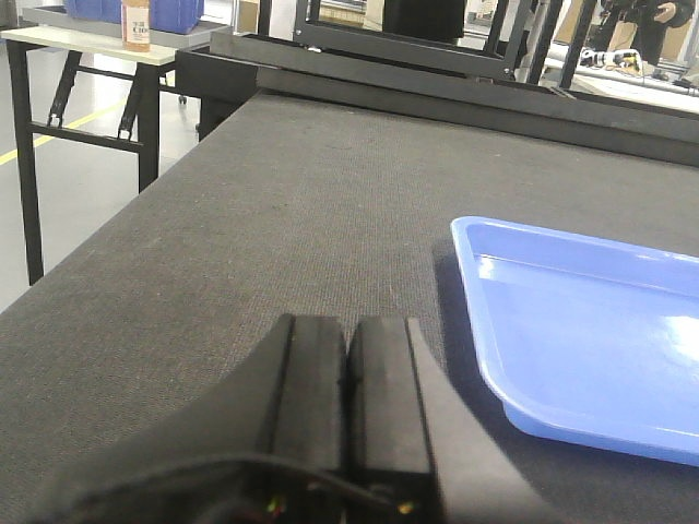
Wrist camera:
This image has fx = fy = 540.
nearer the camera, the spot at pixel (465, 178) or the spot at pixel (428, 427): spot at pixel (428, 427)
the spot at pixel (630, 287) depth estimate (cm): 49.7
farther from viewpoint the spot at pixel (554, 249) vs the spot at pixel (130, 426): spot at pixel (554, 249)
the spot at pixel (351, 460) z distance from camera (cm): 7.6
